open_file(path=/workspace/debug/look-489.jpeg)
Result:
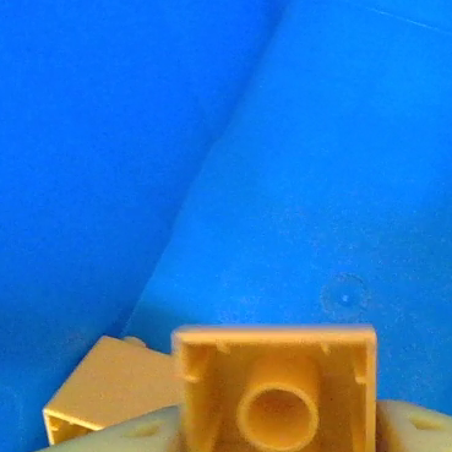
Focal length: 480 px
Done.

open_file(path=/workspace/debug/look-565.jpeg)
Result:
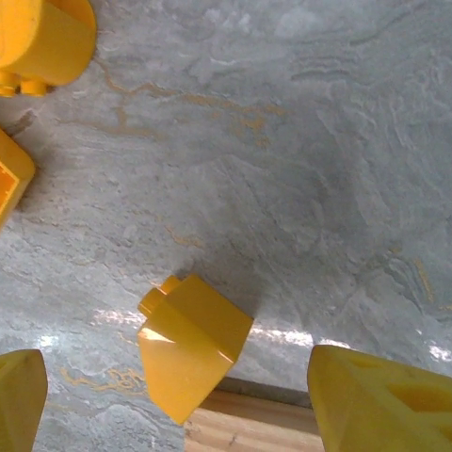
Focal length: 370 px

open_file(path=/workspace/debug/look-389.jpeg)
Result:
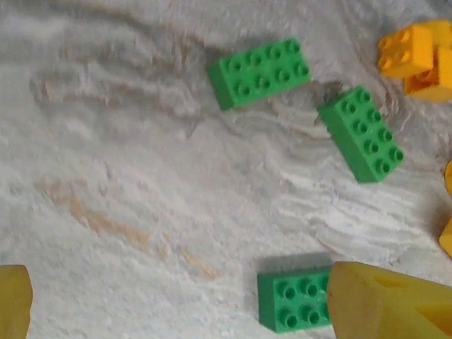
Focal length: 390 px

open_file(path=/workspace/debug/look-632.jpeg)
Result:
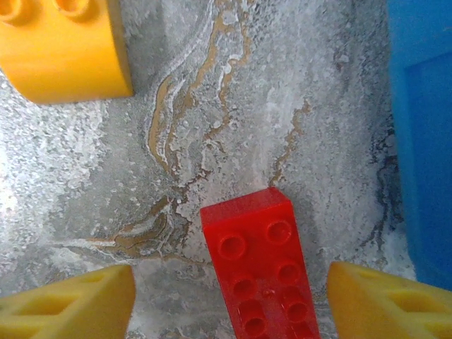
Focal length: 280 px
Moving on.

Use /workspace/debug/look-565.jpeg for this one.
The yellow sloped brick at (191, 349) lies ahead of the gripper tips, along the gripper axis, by 1.3 centimetres.
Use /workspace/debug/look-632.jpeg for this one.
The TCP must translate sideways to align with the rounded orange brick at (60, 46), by 4.7 centimetres to the left.
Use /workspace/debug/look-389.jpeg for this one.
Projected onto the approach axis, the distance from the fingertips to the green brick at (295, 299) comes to 10.4 centimetres.
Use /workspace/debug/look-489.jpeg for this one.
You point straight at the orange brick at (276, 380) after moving 0.2 centimetres to the left and 2.0 centimetres up.
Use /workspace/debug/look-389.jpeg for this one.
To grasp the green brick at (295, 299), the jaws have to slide right.
